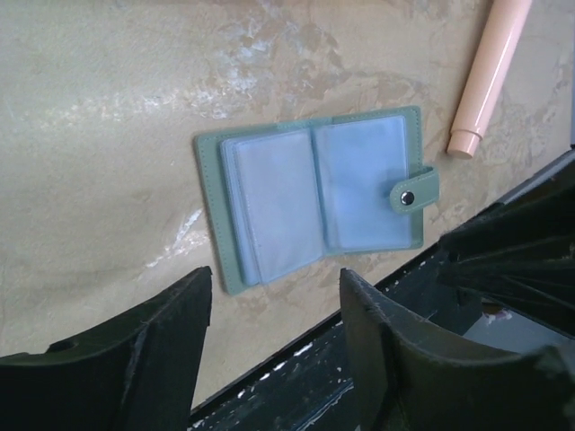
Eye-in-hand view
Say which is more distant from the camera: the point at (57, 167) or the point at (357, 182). the point at (357, 182)
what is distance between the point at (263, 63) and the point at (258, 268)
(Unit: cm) about 13.2 cm
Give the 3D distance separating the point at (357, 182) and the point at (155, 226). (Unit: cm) about 13.4 cm
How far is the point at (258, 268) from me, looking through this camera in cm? about 22.8 cm
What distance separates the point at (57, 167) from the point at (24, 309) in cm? about 7.0 cm
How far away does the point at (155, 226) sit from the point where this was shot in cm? about 19.8 cm
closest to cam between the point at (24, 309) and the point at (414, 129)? the point at (24, 309)
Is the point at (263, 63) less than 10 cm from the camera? no
